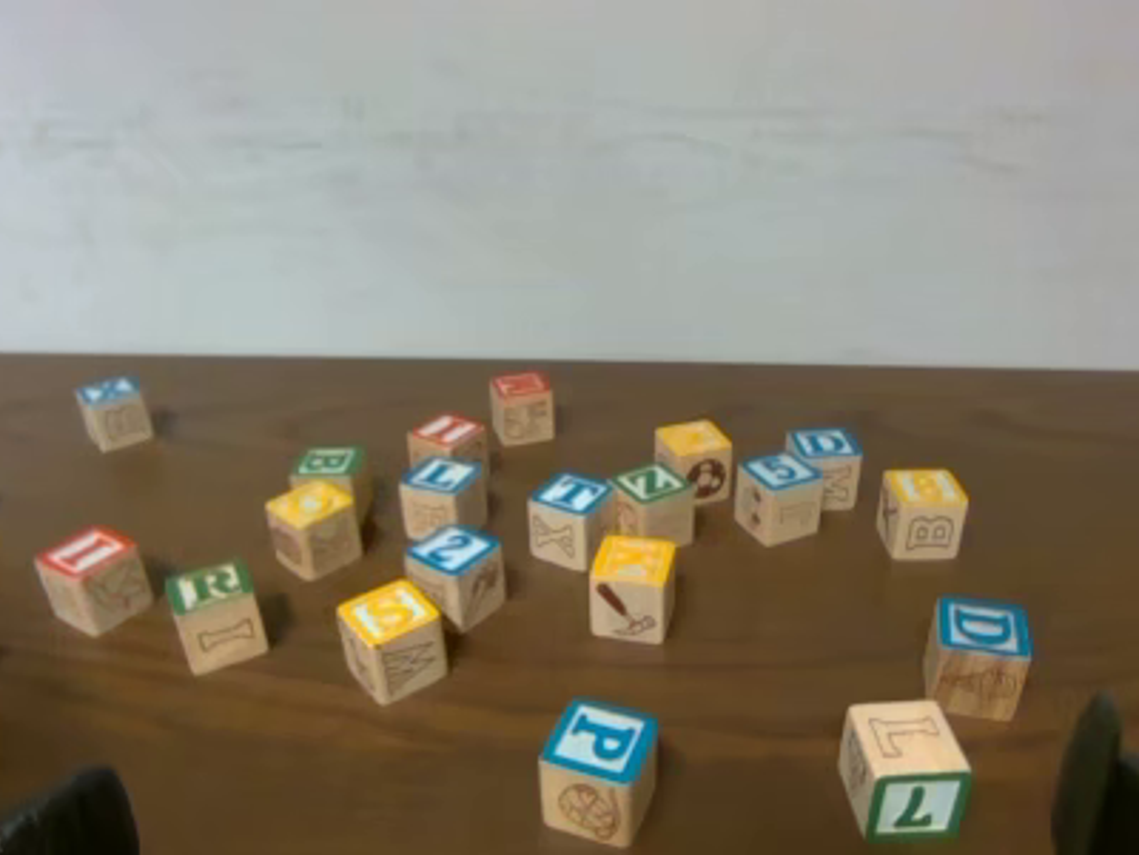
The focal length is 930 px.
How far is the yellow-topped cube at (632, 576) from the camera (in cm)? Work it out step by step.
True span: about 4.0 cm
Edges: (629, 639), (634, 539)
Apparent span = sqrt((634 - 629)^2 + (639 - 539)^2) = 100 px
Distance = focal length * true span / apparent span = 930 * 4.0 / 100 = 37.2 cm
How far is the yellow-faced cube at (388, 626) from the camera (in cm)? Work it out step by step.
True span: about 4.0 cm
Edges: (375, 592), (413, 690)
Apparent span = sqrt((413 - 375)^2 + (690 - 592)^2) = 105 px
Distance = focal length * true span / apparent span = 930 * 4.0 / 105 = 35.4 cm
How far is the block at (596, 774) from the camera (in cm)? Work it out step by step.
True span: about 4.2 cm
Edges: (581, 837), (613, 707)
Apparent span = sqrt((613 - 581)^2 + (837 - 707)^2) = 134 px
Distance = focal length * true span / apparent span = 930 * 4.2 / 134 = 29.1 cm
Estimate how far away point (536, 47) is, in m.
0.53
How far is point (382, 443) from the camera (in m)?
0.53
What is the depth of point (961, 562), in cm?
41.9
